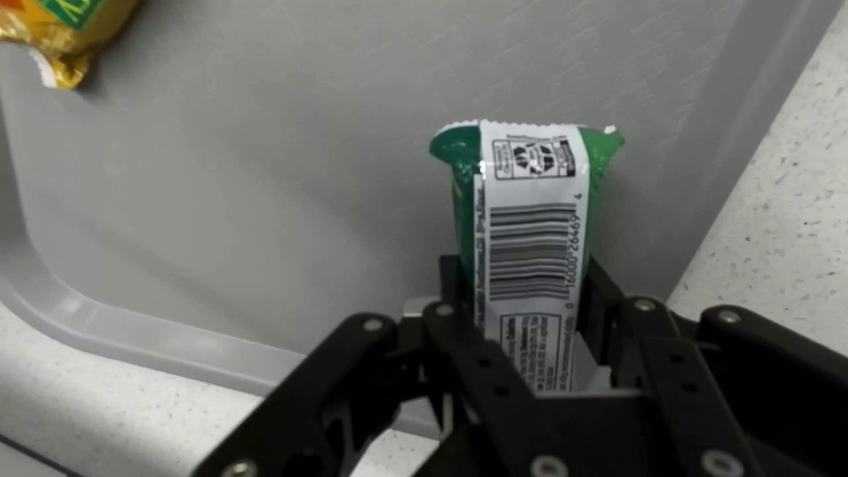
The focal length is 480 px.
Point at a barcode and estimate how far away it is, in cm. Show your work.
Position in the image: (534, 230)
Endpoints: (489, 251), (578, 251)
Size in the image = 578 − 489 = 89 px
Real size ≈ 2.6 cm
Distance = focal length × real size / size in the image = 480 × 2.6 / 89 = 14.0 cm
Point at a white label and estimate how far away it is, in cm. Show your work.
Position in the image: (531, 183)
Endpoints: (475, 254), (582, 259)
Size in the image = √((582 − 475)² + (259 − 254)²) = 107 px
Real size ≈ 3.1 cm
Distance = focal length × real size / size in the image = 480 × 3.1 / 107 = 13.9 cm
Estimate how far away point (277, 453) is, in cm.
8.0
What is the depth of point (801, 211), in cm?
19.1
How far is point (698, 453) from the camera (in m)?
0.070
